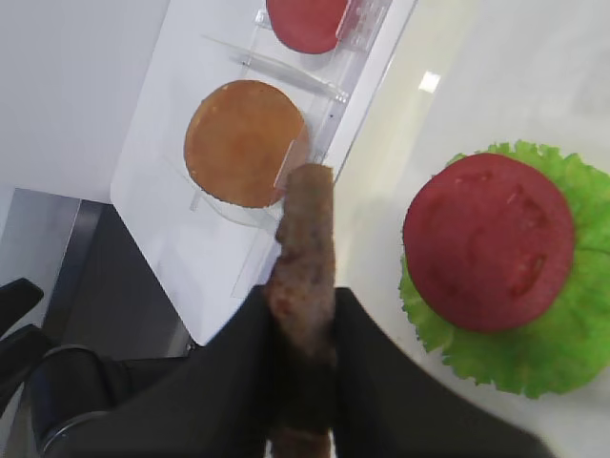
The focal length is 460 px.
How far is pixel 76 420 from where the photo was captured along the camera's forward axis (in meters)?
0.356

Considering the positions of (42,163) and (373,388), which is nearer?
(373,388)

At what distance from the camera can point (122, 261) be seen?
26.72 inches

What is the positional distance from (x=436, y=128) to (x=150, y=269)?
440 millimetres

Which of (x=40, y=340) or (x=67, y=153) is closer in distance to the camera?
(x=40, y=340)

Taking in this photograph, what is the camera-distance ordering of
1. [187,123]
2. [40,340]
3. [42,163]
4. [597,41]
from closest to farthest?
[597,41] → [40,340] → [187,123] → [42,163]

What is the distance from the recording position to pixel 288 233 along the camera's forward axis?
114mm

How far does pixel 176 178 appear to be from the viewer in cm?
57.3

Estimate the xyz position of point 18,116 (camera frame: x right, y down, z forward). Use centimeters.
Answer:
(-40.6, -13.7, 66.0)

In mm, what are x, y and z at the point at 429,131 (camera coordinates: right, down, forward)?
(76, -52, 291)

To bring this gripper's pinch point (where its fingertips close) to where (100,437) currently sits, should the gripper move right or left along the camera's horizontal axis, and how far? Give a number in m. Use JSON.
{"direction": "left", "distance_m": 0.024}

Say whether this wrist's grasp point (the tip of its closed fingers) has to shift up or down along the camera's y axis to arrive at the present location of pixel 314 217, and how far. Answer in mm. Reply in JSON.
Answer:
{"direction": "up", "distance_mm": 25}

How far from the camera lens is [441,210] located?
0.237 metres

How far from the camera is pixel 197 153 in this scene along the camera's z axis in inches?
12.86

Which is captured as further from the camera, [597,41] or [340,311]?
[597,41]

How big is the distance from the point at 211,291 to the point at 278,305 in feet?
1.244

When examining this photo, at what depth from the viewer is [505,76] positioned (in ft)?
0.850

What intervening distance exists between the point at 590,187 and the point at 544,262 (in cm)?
3.7

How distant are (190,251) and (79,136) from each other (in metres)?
0.332

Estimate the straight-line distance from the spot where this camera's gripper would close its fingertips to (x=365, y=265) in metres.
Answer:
0.196

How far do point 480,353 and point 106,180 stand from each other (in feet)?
2.241

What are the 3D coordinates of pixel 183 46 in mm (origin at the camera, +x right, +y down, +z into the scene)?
(-167, -226, 629)

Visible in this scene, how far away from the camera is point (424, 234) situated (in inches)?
9.51

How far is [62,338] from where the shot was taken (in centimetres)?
84.3

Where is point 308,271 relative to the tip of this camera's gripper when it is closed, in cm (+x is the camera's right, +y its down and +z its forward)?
(0.1, -1.2, -1.8)

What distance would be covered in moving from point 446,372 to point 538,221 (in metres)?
0.100

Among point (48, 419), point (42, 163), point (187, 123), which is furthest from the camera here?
point (42, 163)
